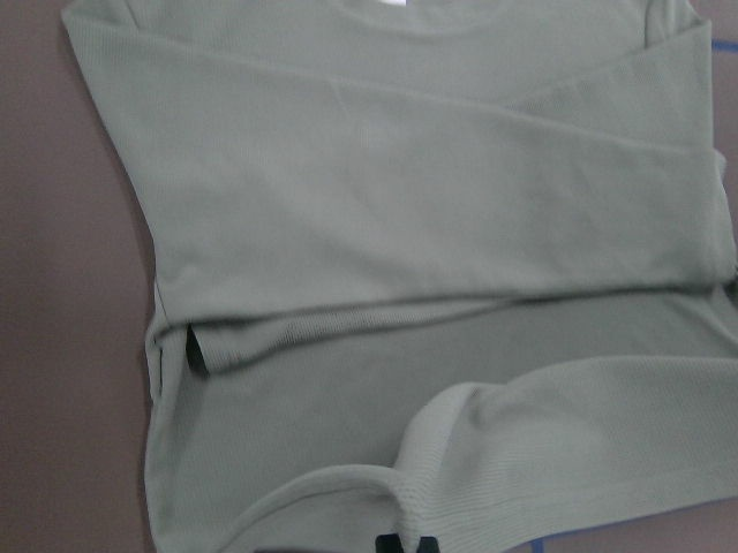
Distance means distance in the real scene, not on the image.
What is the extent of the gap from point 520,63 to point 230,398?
35.0 centimetres

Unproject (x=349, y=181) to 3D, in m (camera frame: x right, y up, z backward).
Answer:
(-0.014, 0.072, -0.394)

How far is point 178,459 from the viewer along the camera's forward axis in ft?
1.124

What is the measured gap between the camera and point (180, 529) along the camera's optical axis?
0.338 metres

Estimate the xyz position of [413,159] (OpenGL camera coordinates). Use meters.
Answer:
(0.033, 0.092, -0.410)

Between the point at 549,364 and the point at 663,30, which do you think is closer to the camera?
the point at 549,364

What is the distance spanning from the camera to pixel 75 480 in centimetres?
32.5

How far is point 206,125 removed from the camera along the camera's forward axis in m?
0.369

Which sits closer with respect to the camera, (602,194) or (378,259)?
(378,259)

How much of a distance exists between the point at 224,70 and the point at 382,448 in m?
0.289

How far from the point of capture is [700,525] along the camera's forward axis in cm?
44.8

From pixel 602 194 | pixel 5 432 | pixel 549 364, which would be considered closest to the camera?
pixel 5 432

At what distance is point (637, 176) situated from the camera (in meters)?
0.470

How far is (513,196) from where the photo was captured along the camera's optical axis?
43.1 cm

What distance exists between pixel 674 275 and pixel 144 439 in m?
0.441

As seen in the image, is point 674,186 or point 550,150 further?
point 674,186

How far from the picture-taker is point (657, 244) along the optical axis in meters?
0.468

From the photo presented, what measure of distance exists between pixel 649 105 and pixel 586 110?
0.231 feet

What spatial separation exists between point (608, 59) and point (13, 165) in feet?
1.551

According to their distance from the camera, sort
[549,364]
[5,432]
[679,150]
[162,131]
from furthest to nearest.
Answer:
[679,150] → [549,364] → [162,131] → [5,432]

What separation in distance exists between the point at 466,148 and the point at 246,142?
6.70 inches

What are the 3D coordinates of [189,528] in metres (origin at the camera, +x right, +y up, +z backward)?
(-0.114, -0.158, -0.340)

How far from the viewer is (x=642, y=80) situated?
0.483 m
